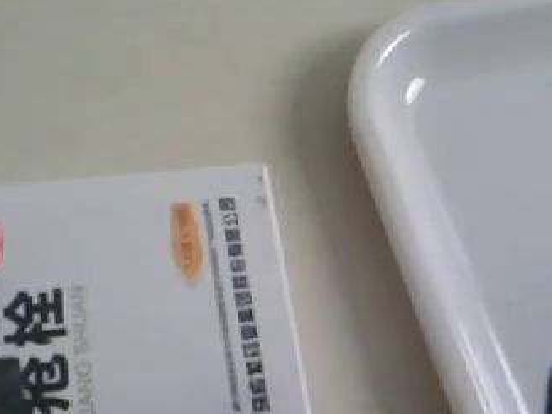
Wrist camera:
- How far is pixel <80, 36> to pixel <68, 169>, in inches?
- 1.5 in
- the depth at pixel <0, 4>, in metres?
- 0.206 m
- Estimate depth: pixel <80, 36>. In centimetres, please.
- 20.6 cm
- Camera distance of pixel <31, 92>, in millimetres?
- 198 mm
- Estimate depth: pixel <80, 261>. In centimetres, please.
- 15.1 cm
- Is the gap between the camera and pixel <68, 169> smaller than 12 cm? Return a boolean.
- false
